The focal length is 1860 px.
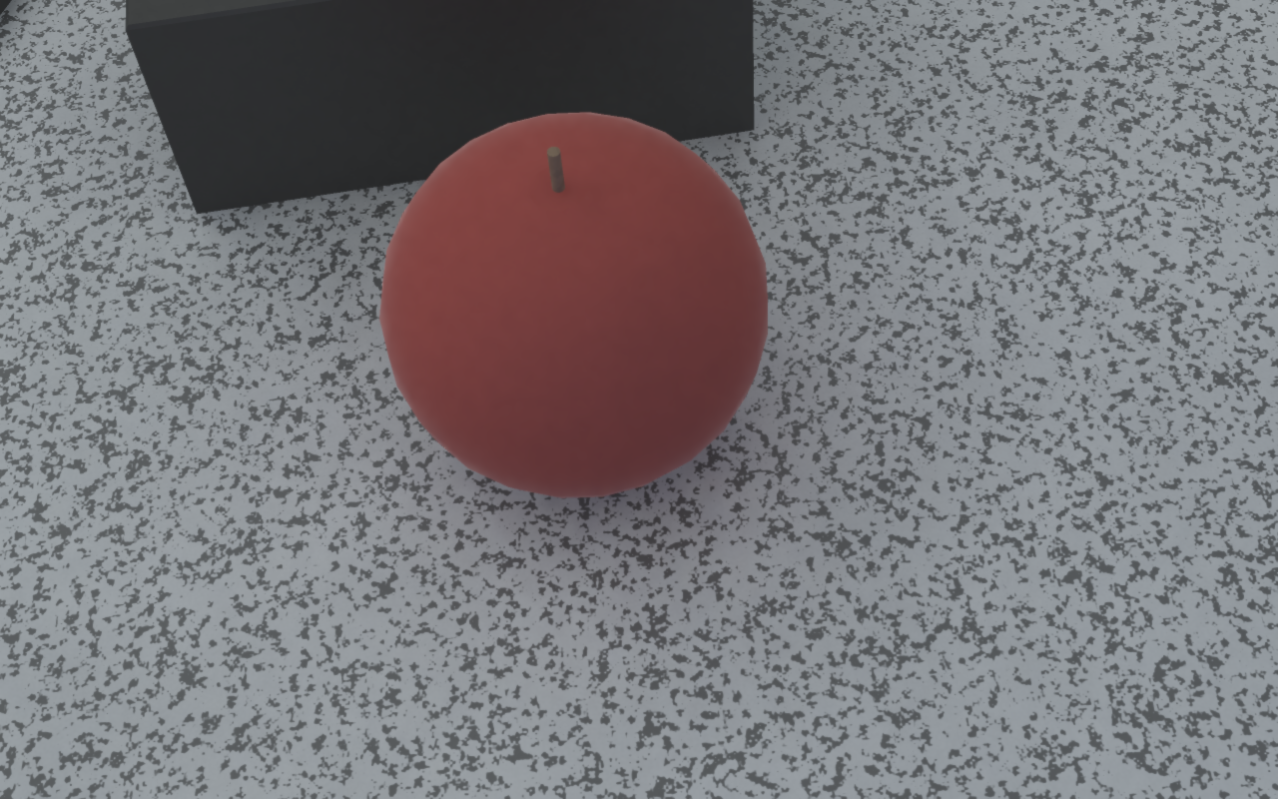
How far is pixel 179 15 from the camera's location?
40.5 centimetres

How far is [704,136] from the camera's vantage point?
0.459m

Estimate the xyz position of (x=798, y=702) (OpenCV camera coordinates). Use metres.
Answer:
(0.032, 0.061, 0.373)

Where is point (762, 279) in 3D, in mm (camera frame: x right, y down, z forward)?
(25, -24, 376)

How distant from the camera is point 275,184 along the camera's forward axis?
1.478 ft

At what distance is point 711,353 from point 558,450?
3.5 centimetres

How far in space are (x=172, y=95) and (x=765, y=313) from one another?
148 millimetres

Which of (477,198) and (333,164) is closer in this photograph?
(477,198)

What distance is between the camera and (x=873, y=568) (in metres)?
0.389

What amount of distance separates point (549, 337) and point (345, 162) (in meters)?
0.122

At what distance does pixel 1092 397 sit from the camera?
411 millimetres

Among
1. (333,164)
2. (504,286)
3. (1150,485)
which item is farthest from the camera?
(333,164)

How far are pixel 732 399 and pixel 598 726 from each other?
71mm

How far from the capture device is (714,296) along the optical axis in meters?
0.358

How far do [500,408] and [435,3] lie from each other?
0.351 ft

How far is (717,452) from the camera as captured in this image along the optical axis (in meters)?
0.408

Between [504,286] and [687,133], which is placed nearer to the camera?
[504,286]

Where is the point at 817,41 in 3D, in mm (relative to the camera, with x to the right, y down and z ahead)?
(46, -92, 477)

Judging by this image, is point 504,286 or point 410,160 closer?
point 504,286

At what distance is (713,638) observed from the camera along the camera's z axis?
0.382m

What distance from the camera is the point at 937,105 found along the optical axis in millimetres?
462

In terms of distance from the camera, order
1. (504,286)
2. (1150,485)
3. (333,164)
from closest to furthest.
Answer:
(504,286), (1150,485), (333,164)

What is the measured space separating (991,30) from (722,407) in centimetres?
16.0
